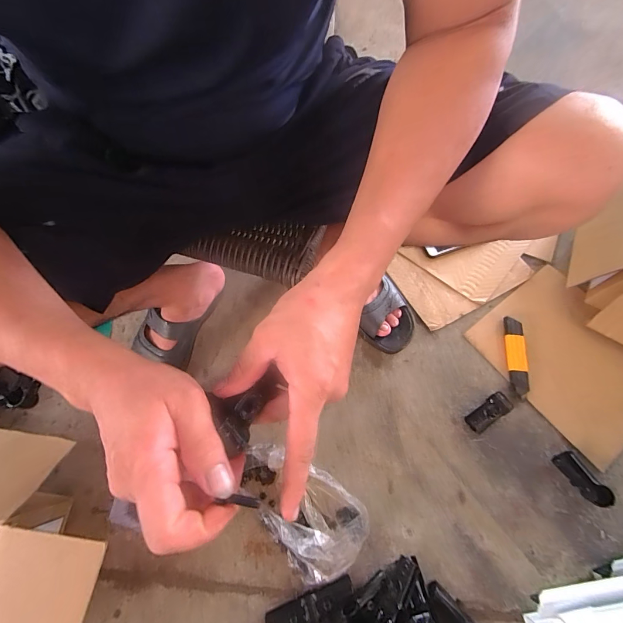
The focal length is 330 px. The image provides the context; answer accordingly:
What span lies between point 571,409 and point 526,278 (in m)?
0.26

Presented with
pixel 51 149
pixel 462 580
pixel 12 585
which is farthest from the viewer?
pixel 462 580

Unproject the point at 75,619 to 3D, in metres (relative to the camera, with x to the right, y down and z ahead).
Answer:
(-0.277, 0.362, 0.391)

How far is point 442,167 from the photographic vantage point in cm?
26.7

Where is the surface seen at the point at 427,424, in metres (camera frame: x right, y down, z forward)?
(0.206, 0.199, 0.581)

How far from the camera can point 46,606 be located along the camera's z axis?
0.39 m

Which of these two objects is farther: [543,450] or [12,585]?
[543,450]

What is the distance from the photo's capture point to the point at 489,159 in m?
0.31

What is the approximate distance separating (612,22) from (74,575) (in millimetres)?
2019

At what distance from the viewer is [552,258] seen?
690 mm

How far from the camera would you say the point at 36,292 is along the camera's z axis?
0.841ft

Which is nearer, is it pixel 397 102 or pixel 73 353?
pixel 73 353

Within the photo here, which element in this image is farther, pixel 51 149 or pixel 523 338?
pixel 523 338

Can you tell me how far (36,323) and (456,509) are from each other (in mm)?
617

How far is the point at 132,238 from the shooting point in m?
0.40

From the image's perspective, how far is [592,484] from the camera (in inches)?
20.51

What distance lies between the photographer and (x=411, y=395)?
1.966 ft

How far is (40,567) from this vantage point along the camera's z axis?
1.313ft

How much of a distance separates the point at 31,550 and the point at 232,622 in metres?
0.30

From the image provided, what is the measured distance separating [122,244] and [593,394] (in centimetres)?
78.6

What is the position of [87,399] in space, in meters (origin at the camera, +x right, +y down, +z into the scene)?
(-0.167, 0.065, 0.246)

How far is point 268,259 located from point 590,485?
618 mm

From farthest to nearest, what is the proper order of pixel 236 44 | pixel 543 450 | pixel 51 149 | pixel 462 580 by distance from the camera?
pixel 543 450
pixel 462 580
pixel 51 149
pixel 236 44
